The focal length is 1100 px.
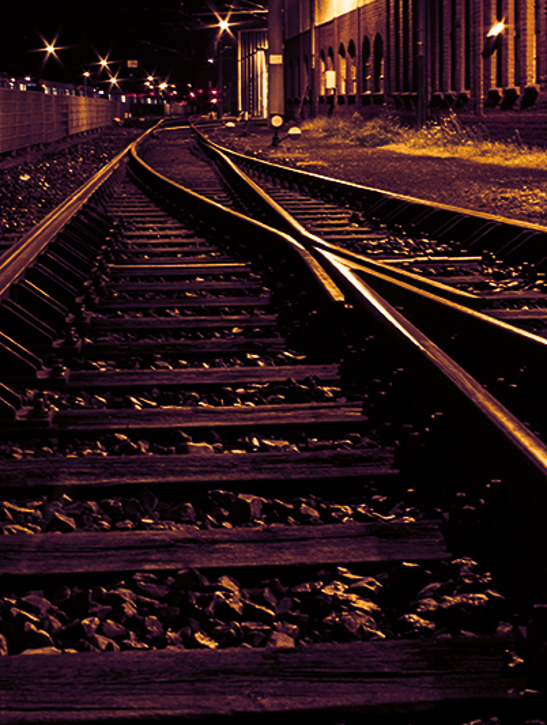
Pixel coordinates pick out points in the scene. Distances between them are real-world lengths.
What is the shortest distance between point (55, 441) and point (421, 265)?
16.1 ft

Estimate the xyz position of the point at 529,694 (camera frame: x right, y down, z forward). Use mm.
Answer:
(502, 651, 2308)

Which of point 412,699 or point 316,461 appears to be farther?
point 316,461

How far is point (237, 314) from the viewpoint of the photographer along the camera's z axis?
6.74m

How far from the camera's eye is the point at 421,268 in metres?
8.41

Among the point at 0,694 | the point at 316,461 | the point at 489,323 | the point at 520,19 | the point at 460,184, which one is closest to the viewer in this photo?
the point at 0,694

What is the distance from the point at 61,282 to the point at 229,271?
155 cm

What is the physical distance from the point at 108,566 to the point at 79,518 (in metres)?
0.46

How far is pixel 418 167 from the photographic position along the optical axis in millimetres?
19153

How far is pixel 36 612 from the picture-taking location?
2699 mm

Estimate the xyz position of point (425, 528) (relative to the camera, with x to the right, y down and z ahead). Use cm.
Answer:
(42, 46, 322)

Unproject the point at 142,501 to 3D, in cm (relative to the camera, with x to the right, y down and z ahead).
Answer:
(-42, 44, 351)

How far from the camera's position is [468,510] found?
310 centimetres

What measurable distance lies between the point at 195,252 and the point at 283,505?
6302mm

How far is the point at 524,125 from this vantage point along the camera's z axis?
22966 mm

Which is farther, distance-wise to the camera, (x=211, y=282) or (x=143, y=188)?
(x=143, y=188)

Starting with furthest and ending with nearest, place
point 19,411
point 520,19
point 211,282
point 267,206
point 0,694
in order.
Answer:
point 520,19, point 267,206, point 211,282, point 19,411, point 0,694

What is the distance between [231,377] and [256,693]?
278 cm

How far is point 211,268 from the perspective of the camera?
8.34 m

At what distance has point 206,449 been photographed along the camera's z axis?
4.06m

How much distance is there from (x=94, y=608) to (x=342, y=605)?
61cm

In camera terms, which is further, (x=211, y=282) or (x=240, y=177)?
(x=240, y=177)

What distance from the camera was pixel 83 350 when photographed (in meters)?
5.61
